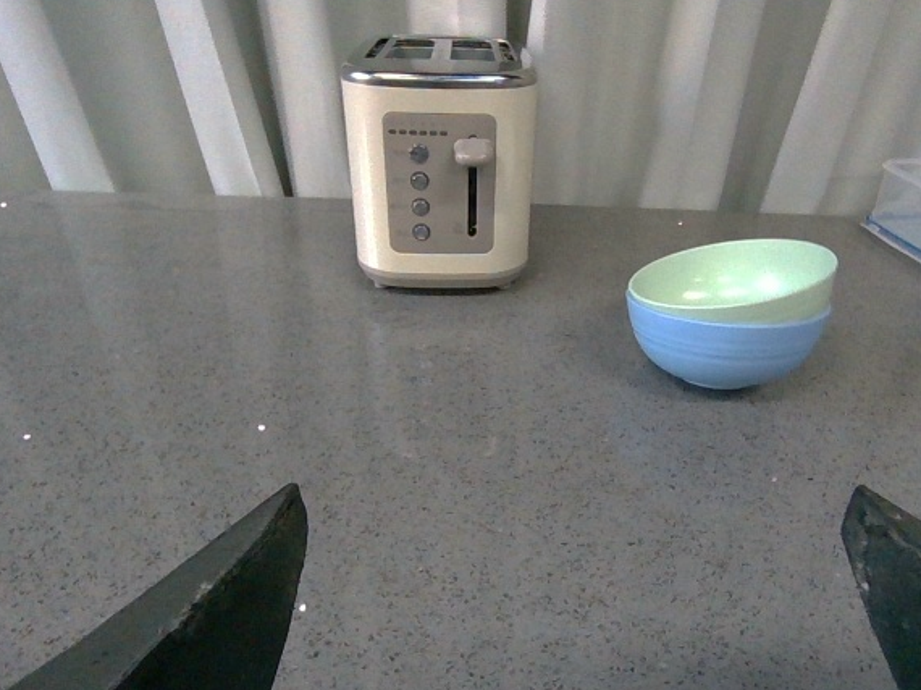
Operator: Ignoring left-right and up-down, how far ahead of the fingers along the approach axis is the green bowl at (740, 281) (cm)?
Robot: 38.5 centimeters
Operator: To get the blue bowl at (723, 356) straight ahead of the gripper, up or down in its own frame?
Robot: down
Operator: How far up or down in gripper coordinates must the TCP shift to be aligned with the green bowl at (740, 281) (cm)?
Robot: down 11.7 centimeters
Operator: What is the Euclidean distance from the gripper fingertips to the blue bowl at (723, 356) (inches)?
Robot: 12.8 inches
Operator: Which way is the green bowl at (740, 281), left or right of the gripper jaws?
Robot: right
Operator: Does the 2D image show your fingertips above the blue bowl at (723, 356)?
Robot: no
